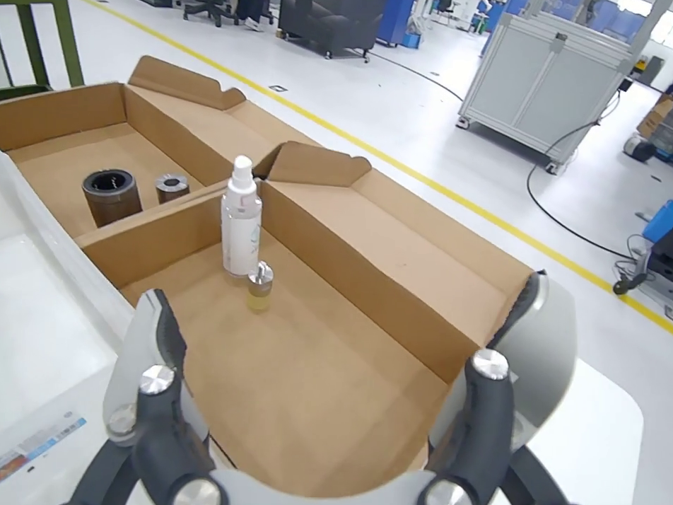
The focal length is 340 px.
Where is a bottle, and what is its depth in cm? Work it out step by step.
Position in the image: (239, 225)
Edges: (220, 216), (261, 216)
Size in the image = 261 - 220 = 41 px
Real size: about 4.0 cm
Distance from the camera = focal length * real size / size in the image = 340 * 4.0 / 41 = 33.2 cm
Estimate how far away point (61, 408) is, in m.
0.192
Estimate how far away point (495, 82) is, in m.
2.657
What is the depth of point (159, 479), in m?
0.067
